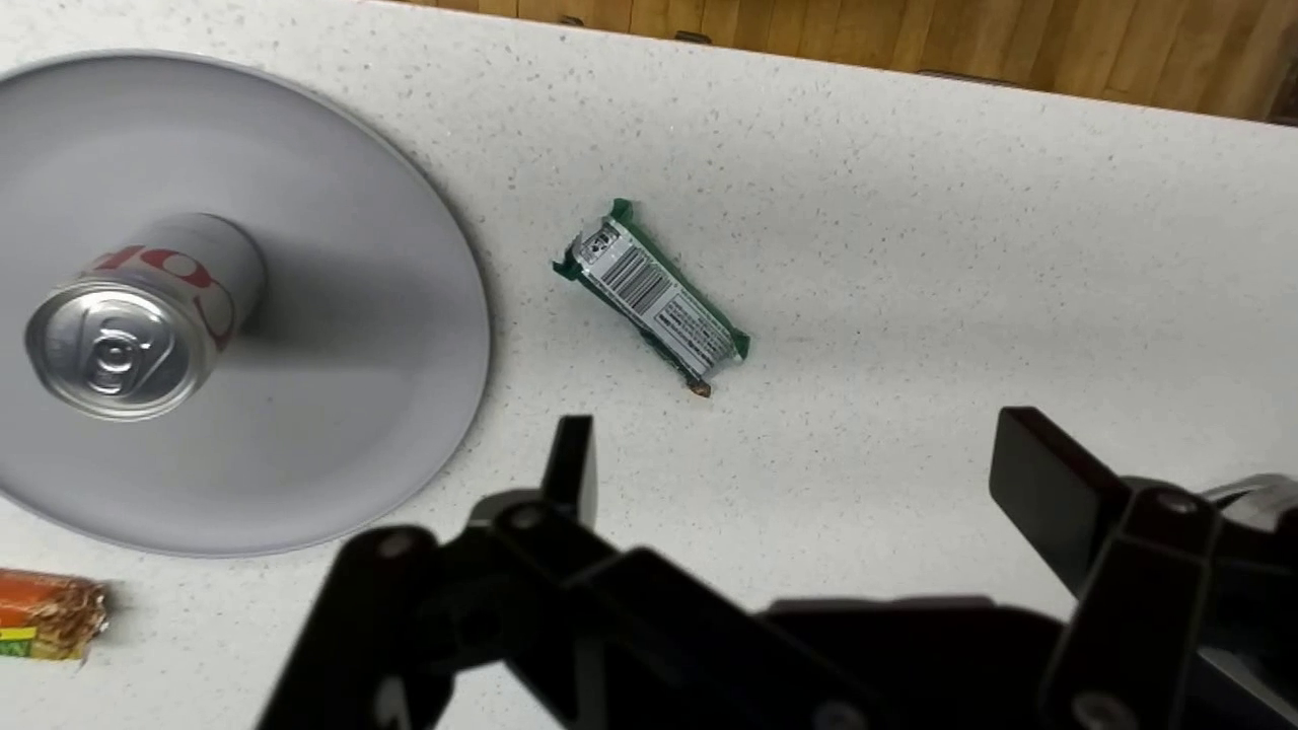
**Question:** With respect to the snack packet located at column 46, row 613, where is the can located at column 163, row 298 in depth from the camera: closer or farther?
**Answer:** closer

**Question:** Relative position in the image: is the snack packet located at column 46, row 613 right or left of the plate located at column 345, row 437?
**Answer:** left

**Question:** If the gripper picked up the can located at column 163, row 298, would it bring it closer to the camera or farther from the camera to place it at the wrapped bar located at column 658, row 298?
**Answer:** farther

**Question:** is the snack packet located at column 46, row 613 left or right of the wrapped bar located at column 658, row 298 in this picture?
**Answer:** left

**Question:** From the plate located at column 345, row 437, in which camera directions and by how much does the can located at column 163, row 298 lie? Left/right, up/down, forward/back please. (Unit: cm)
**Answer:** left by 0.2 centimetres, up by 6.6 centimetres, back by 14.9 centimetres

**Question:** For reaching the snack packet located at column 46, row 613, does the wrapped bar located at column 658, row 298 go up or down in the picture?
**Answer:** down

